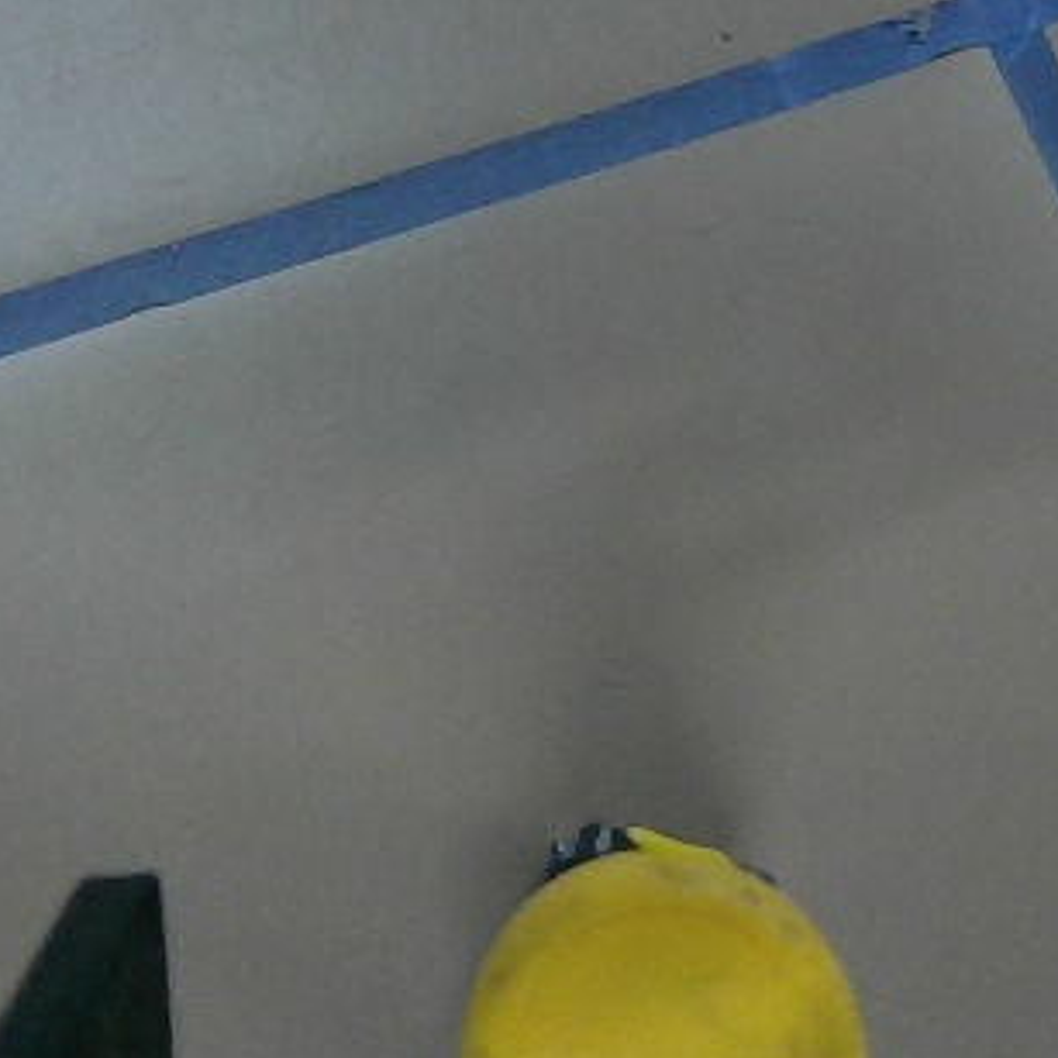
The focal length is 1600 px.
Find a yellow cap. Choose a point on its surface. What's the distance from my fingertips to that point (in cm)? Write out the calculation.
Where the fingertips would meet: pixel (641, 904), depth ≈ 16.0 cm
Yellow cap: pixel (666, 1008), depth ≈ 16.6 cm
Forward = object depth - fingertip depth = 16.6 - 16.0 = 0.6 cm
Right of the fingertips ≈ 0.3 cm
Down from the fingertips ≈ 1.3 cm
Total distance = √(forward² + right² + down²) = √(0.6² + 0.3² + 1.3²) = 1.5 cm
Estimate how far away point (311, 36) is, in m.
0.27
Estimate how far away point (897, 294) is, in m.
0.25
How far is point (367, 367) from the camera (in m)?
0.25
